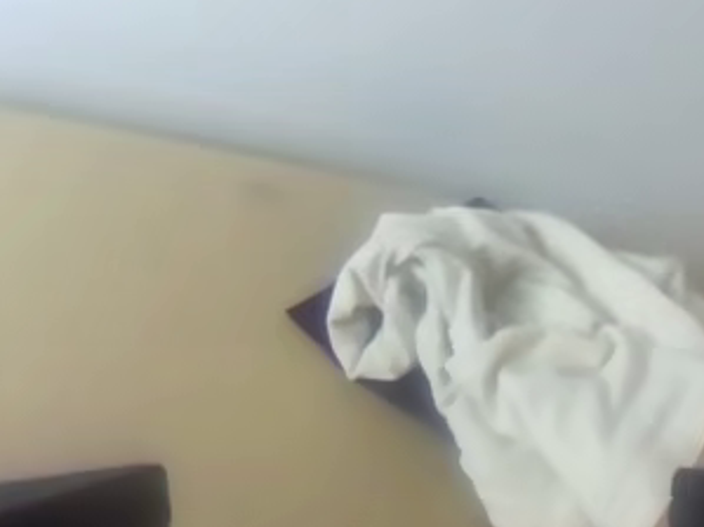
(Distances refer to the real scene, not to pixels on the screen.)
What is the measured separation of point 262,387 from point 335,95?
0.319 metres

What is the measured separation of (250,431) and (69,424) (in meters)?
0.100

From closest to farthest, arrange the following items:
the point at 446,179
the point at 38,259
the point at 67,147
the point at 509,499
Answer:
1. the point at 509,499
2. the point at 38,259
3. the point at 67,147
4. the point at 446,179

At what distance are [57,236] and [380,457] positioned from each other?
0.258 metres

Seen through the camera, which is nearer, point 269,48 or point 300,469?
point 300,469

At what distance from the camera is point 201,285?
1.676 ft

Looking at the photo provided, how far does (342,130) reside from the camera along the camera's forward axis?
71.5cm

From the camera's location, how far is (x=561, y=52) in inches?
25.50

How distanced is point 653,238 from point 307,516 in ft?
1.672

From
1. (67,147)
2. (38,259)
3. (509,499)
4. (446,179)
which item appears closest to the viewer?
(509,499)

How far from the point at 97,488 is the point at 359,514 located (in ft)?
1.110

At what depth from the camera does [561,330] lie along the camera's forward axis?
413mm

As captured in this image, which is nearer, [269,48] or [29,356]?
[29,356]

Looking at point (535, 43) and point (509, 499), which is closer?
point (509, 499)

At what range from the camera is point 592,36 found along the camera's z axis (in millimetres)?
635

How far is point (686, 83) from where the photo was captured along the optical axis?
2.143ft

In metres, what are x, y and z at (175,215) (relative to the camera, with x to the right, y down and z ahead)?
(-0.123, -0.034, 0.555)

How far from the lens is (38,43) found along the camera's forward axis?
2.220 feet

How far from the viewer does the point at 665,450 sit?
1.145 ft

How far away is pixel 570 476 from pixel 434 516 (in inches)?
3.45

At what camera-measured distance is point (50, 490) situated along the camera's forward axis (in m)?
0.082

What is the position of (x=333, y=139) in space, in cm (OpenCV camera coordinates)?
(-1.8, -11.1, 72.0)

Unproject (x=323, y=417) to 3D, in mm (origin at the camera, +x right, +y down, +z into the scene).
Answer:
(-17, 87, 452)
